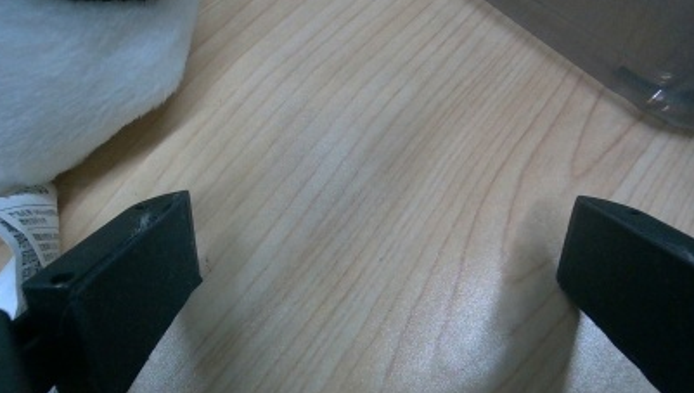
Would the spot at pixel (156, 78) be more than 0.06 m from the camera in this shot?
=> yes
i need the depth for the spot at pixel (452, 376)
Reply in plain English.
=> 0.087 m, roughly.
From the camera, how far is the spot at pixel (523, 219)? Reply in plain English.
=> Approximately 0.103 m.
